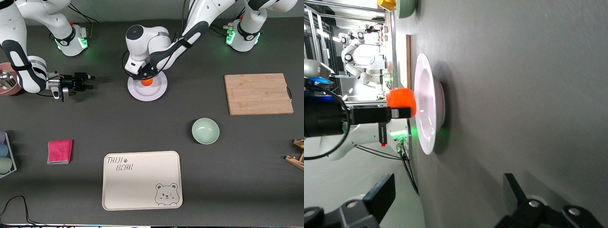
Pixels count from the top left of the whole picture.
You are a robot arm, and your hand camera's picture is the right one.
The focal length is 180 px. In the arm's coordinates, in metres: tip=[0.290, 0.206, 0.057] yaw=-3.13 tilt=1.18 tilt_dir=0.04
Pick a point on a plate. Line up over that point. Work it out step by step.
Plate: pixel (428, 109)
Where the gripper would land: (507, 168)
Error right in the image ≈ -0.280 m
Error up in the image ≈ 0.032 m
Image right, in the arm's axes = (cos(yaw), sin(yaw)) = (cos(-3.13), sin(-3.13)) = (-1.000, -0.012)
Image up, in the arm's axes = (-sin(yaw), cos(yaw)) = (0.012, -1.000)
Move = error right · image right + error up · image up = -0.280 · (-1.000, -0.012) + 0.032 · (0.012, -1.000) = (0.280, -0.029) m
Target = tip + move = (0.290, 0.206) + (0.280, -0.029) = (0.570, 0.177) m
Length of the move = √(0.280² + (-0.029)²) = 0.281 m
Lined up already (within 0.02 m)? 0.281 ≥ 0.02, so no
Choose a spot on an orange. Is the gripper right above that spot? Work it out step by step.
Orange: pixel (401, 102)
Where the gripper would land: (507, 168)
Error right in the image ≈ -0.231 m
Error up in the image ≈ 0.056 m
Image right, in the arm's axes = (cos(yaw), sin(yaw)) = (cos(-3.13), sin(-3.13)) = (-1.000, -0.012)
Image up, in the arm's axes = (-sin(yaw), cos(yaw)) = (0.012, -1.000)
Move = error right · image right + error up · image up = -0.231 · (-1.000, -0.012) + 0.056 · (0.012, -1.000) = (0.232, -0.053) m
Target = tip + move = (0.290, 0.206) + (0.232, -0.053) = (0.522, 0.153) m
Length of the move = √(0.232² + (-0.053)²) = 0.238 m
Lined up (within 0.02 m)? 0.238 ≥ 0.02, so no
